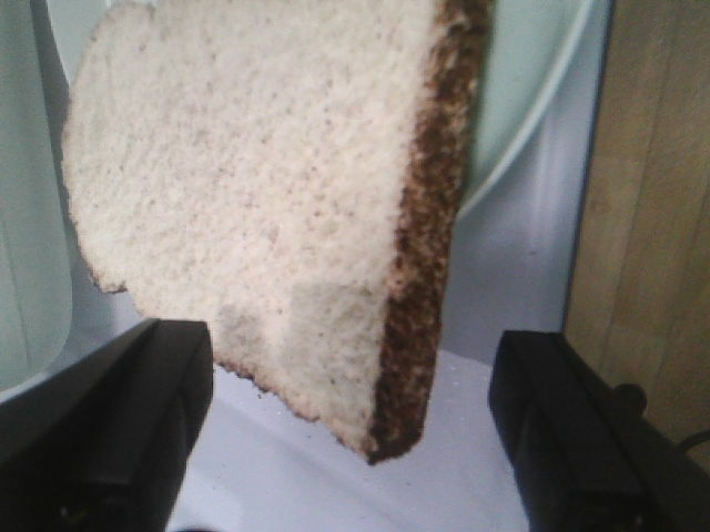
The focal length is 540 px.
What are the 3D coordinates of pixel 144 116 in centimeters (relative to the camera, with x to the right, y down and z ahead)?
(-6.3, -3.7, 16.3)

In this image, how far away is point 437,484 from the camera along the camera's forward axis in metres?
0.168

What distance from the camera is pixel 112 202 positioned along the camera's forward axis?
173mm

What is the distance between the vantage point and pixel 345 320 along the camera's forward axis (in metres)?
0.119

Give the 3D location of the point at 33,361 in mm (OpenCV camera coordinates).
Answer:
(-135, 50, 229)

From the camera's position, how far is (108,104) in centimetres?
17.2

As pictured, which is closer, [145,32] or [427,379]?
[427,379]

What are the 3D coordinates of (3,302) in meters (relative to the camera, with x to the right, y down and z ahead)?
(-0.136, 0.023, 0.212)

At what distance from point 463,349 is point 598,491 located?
0.081 meters

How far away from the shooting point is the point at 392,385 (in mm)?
112

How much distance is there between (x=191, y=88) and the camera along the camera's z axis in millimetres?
152

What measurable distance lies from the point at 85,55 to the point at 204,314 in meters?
0.096

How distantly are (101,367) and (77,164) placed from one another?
0.114m

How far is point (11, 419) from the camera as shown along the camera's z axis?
0.237 ft

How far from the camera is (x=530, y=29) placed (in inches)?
4.50

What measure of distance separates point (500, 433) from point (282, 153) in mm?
80

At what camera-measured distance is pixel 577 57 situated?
0.379 ft

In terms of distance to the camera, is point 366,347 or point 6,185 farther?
point 6,185

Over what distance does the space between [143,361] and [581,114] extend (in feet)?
0.331

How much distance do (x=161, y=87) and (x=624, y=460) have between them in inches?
5.74

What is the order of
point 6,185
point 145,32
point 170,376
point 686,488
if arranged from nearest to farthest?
1. point 686,488
2. point 170,376
3. point 145,32
4. point 6,185

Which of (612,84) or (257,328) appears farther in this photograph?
(257,328)

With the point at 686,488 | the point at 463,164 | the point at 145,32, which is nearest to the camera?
the point at 686,488
